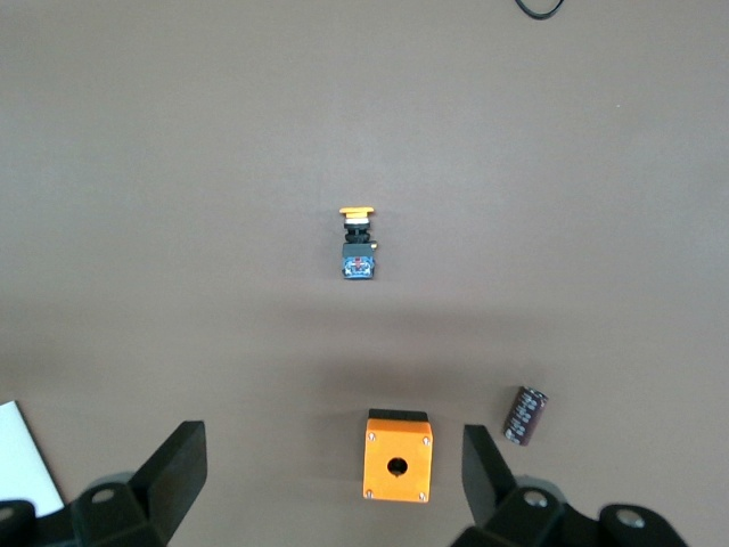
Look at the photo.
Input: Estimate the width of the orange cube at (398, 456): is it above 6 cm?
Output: yes
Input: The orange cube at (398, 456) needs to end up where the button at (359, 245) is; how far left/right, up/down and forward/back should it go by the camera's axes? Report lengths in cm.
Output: left 4.2 cm / up 22.8 cm / forward 1.8 cm
